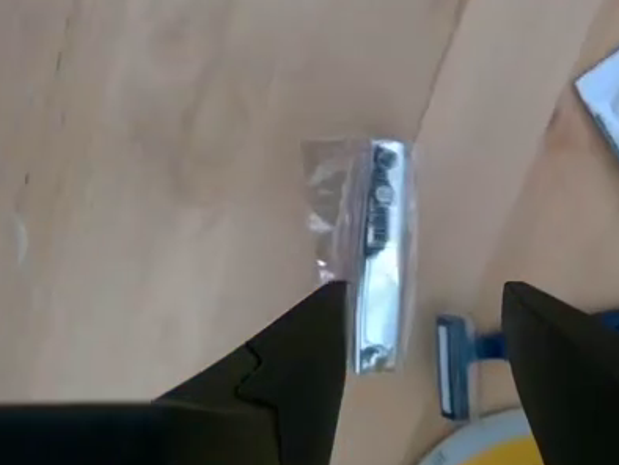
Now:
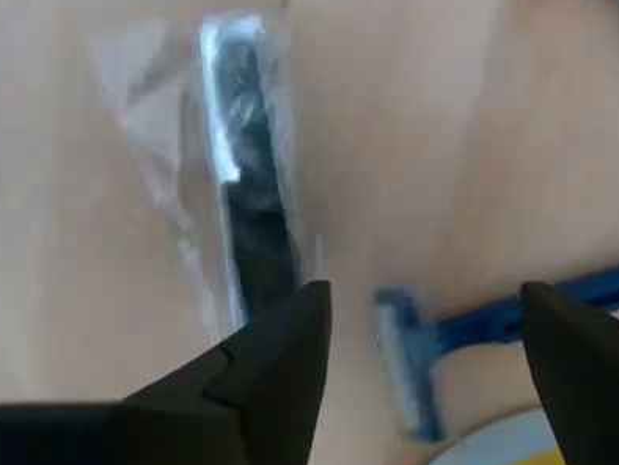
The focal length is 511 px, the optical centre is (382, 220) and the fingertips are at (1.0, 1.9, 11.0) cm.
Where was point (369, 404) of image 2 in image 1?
[420, 391]
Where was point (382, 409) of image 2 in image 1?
[429, 394]
